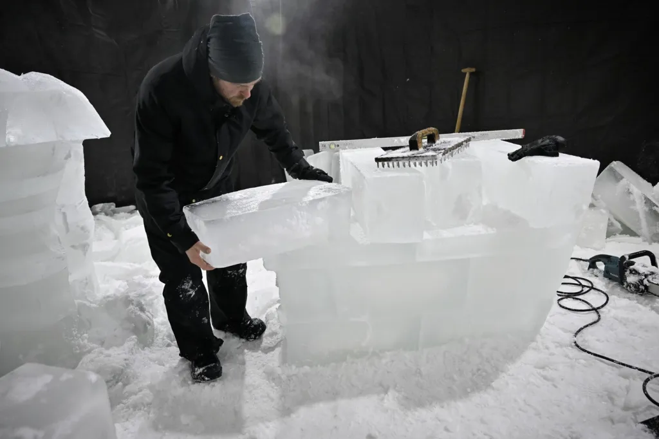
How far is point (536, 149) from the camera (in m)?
1.837
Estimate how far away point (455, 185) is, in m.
1.913
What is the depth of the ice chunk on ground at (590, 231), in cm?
315.0
